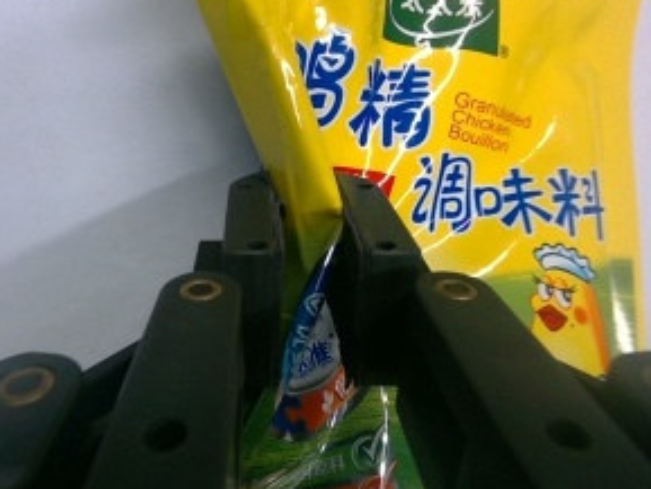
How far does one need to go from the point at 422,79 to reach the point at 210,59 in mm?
51

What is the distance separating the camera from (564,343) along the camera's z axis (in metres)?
0.118

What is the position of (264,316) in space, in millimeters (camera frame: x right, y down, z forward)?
(-10, 12, 79)

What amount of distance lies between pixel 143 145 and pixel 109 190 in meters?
0.013

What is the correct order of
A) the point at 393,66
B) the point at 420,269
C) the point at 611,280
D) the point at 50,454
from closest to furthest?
the point at 50,454 < the point at 420,269 < the point at 393,66 < the point at 611,280

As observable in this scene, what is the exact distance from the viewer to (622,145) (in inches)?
6.17

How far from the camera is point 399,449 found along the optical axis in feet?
0.296

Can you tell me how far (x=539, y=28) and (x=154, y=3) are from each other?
10.2 centimetres

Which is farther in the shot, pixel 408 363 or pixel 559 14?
pixel 559 14

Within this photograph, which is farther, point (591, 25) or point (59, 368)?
point (591, 25)

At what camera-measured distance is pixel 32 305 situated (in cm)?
9.7

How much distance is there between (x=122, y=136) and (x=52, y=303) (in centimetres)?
4.0

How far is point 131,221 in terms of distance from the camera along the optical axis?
0.348 feet

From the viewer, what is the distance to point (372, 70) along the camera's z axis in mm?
112

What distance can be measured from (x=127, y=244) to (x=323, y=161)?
48 mm

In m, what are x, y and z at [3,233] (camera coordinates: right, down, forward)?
(-0.068, -0.002, 0.096)

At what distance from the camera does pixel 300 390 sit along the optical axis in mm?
85

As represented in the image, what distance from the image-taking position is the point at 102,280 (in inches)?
4.03

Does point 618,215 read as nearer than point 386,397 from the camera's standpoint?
No

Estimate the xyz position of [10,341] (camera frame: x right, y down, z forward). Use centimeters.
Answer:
(-6.5, 2.0, 9.4)

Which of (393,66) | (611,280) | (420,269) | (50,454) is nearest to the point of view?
(50,454)

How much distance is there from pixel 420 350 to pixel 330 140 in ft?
0.166

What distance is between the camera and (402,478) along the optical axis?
0.090 meters
